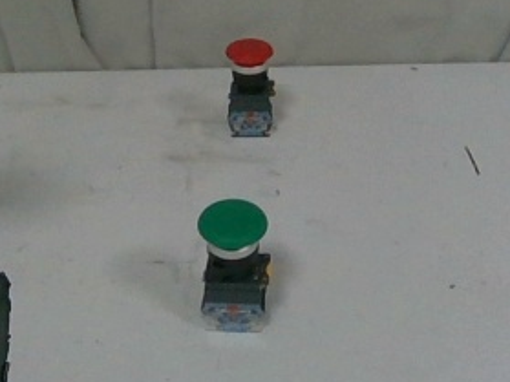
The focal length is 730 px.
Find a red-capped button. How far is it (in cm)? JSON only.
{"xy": [245, 53], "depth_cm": 57.5}
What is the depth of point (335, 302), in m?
0.446
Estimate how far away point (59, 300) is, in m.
0.455
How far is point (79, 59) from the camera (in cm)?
70.1
